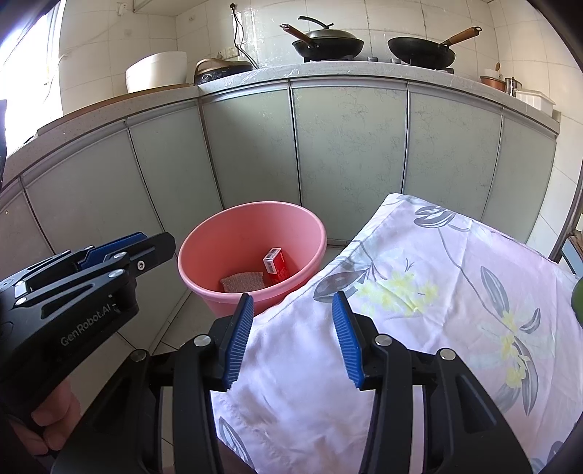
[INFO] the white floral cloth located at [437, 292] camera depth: 23 centimetres
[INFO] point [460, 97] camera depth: 47 centimetres
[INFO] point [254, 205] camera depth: 42 centimetres
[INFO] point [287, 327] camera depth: 21 centimetres
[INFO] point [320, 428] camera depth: 13 centimetres
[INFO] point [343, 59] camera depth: 71 centimetres
